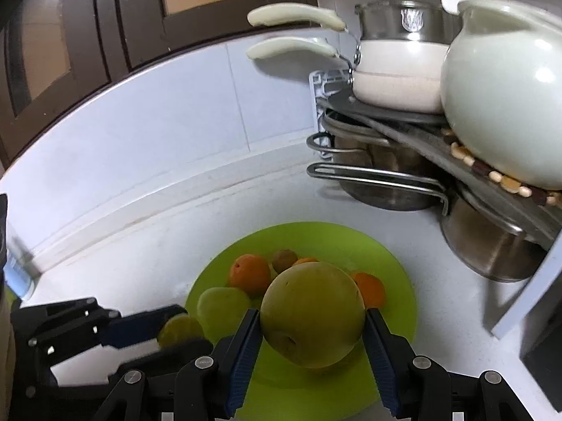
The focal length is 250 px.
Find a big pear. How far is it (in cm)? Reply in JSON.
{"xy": [312, 312], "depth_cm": 10.0}
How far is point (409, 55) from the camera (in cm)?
20.0
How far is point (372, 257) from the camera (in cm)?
25.6
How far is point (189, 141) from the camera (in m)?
0.36
